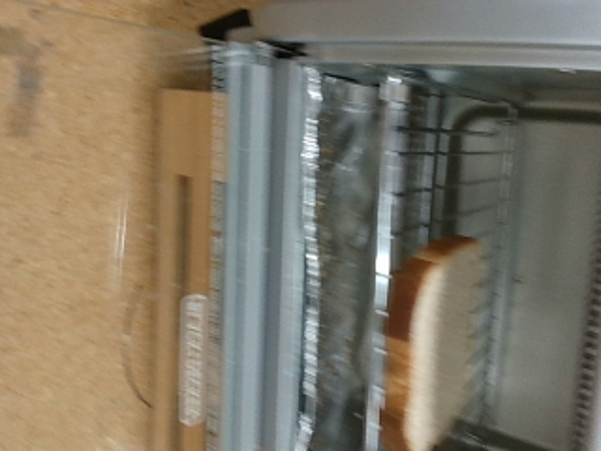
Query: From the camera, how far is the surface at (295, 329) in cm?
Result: 29 cm
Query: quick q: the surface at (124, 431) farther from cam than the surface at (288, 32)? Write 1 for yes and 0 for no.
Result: 1
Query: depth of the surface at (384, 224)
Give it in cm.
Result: 26 cm
